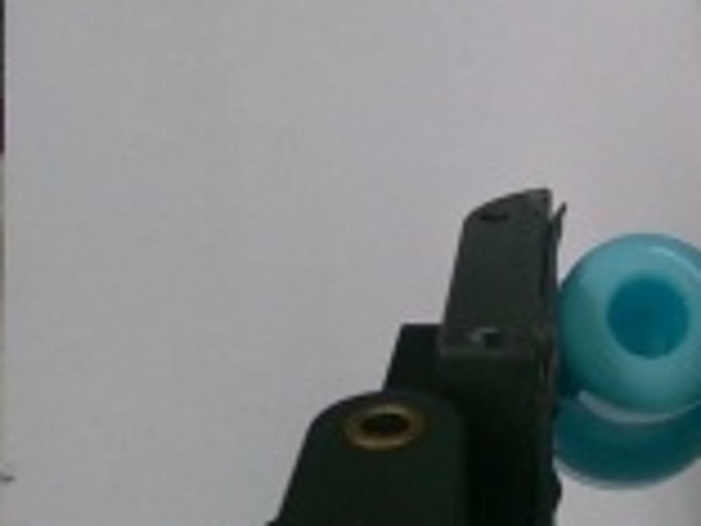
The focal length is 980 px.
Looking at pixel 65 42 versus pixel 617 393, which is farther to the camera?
pixel 65 42

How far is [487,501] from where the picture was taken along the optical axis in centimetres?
7.6

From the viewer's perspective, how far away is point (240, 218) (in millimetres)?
222

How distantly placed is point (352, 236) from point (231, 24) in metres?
0.066

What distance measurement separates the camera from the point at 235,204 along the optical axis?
224 millimetres

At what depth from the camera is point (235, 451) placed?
0.202m

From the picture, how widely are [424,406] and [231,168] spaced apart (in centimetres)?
16.1

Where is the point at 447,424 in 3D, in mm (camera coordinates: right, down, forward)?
(7, 12, 71)

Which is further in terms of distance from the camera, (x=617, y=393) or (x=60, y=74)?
(x=60, y=74)

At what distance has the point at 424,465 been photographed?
0.067m

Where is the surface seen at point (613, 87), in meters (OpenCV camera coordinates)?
(0.060, -0.040, 0.215)

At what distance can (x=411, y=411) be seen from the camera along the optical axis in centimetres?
7.3

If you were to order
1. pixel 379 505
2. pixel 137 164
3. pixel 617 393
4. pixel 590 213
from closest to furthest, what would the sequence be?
pixel 379 505, pixel 617 393, pixel 590 213, pixel 137 164

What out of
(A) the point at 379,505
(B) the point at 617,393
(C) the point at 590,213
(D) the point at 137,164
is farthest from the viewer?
(D) the point at 137,164

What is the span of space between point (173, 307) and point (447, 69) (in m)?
0.081

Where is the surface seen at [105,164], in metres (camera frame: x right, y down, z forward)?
(-0.054, -0.023, 0.235)

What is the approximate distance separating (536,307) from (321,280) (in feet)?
0.439

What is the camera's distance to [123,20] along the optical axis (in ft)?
0.822

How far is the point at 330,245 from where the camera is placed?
0.707ft

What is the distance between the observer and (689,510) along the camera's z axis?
0.178 meters

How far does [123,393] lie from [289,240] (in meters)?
0.045

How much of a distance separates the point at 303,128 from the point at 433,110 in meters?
0.030

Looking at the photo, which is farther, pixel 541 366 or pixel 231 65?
pixel 231 65
